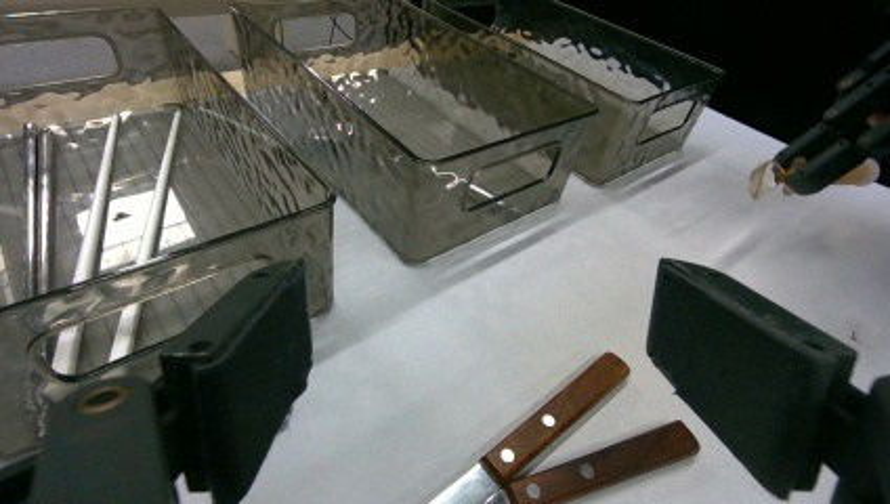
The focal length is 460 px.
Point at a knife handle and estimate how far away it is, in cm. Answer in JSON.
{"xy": [544, 425], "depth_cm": 20.7}
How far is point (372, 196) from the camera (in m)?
0.284
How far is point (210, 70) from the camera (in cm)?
27.6
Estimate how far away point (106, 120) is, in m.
0.344
